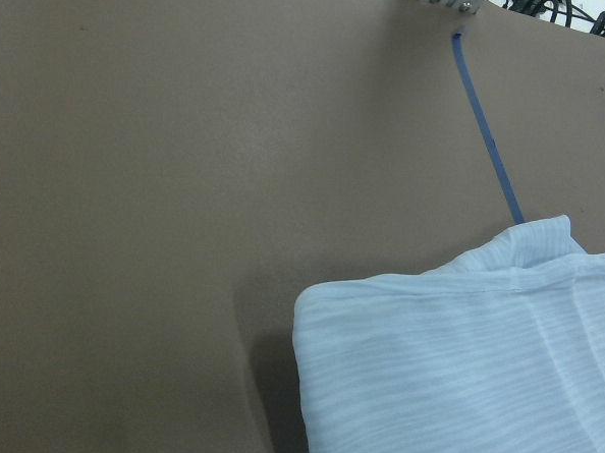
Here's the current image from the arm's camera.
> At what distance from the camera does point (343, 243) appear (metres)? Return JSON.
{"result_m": 0.261}
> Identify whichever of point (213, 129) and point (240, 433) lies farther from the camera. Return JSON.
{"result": "point (213, 129)"}
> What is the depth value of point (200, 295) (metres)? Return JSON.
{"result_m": 0.216}
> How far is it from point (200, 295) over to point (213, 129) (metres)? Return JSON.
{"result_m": 0.095}
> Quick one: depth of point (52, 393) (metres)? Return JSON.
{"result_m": 0.177}
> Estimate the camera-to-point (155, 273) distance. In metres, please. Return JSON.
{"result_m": 0.212}
